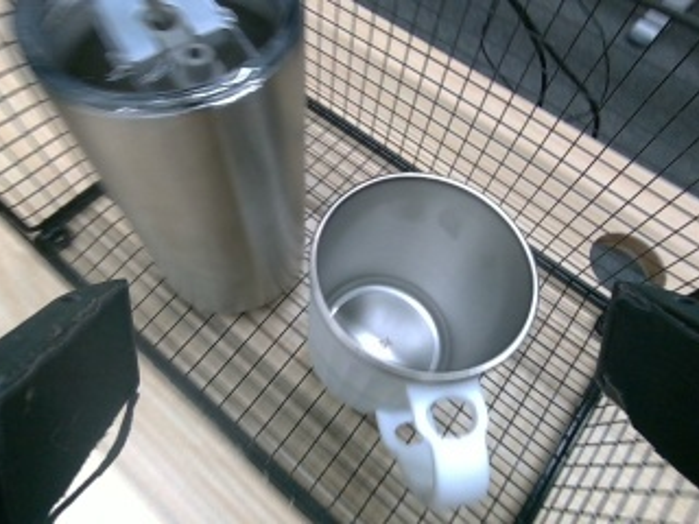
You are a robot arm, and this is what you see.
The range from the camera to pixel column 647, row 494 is 0.22 m.
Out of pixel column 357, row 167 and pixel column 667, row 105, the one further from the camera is pixel column 667, row 105.
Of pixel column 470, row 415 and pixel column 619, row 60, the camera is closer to pixel column 470, row 415.
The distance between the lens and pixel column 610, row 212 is 0.34 m.
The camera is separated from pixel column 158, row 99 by 0.12 m.
